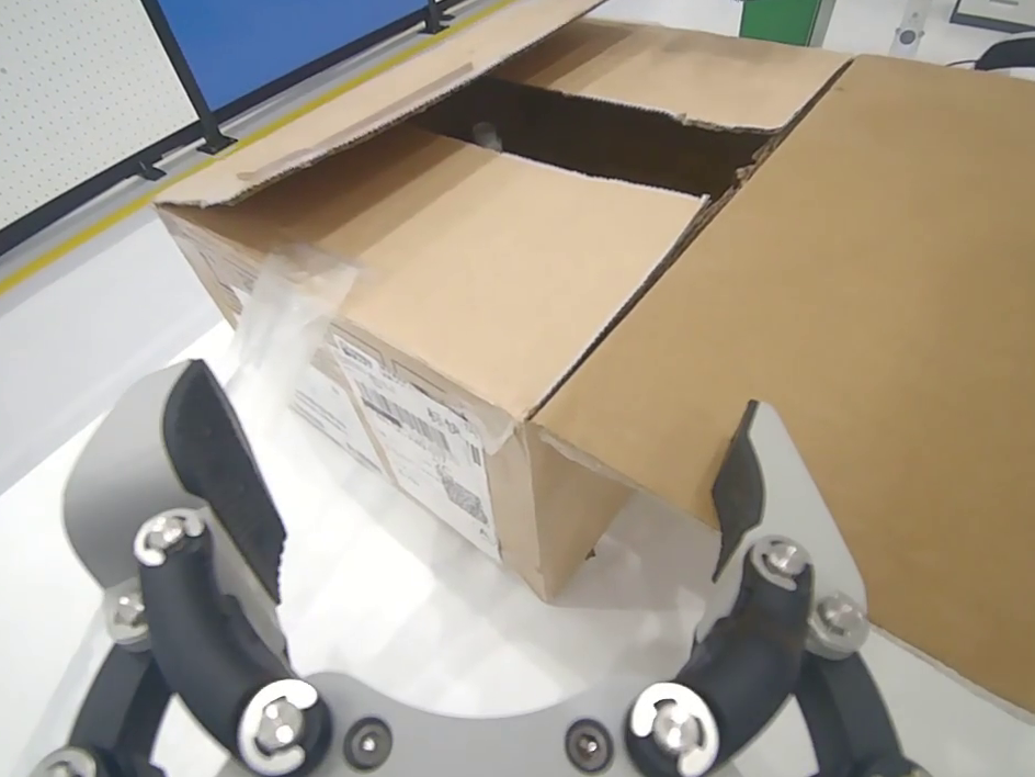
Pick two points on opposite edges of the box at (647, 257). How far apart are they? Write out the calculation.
Actual span ≈ 30.1 cm
Opposite edges: (577, 565), (699, 33)
Apparent span = √((699 - 577)² + (565 - 33)²) = 546 px
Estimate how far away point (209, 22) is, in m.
2.058
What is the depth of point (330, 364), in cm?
23.0
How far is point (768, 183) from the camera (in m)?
0.193
